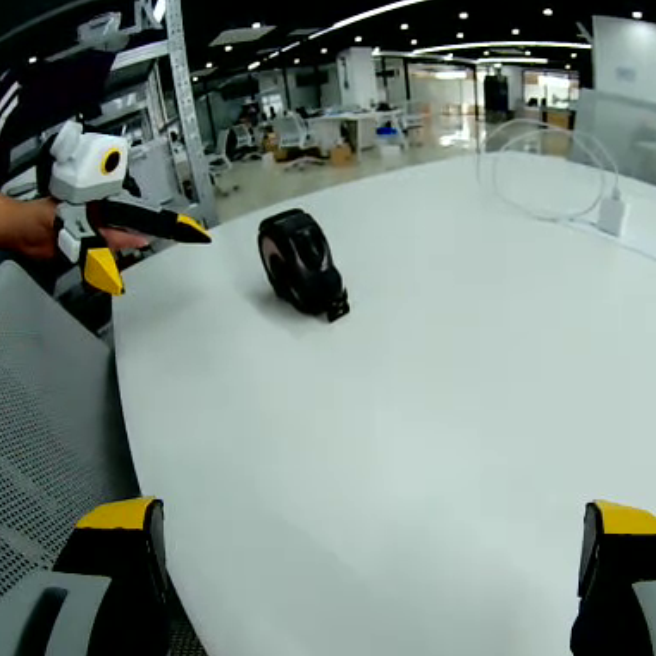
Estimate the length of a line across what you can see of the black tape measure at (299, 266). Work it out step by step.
Real span ≈ 9.8 cm
Edge pixels: (279, 214), (319, 314)
Apparent span = √((319 − 279)² + (314 − 214)²) = 108 px
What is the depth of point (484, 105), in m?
4.96
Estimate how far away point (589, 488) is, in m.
0.16
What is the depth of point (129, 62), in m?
0.62
